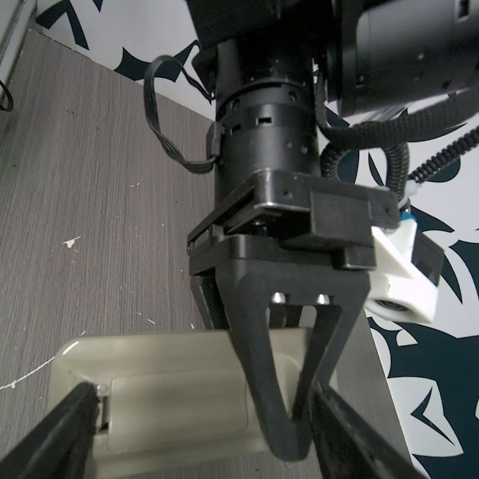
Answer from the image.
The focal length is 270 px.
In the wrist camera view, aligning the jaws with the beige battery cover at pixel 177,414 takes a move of 0.4 in to the left and 0.6 in down.
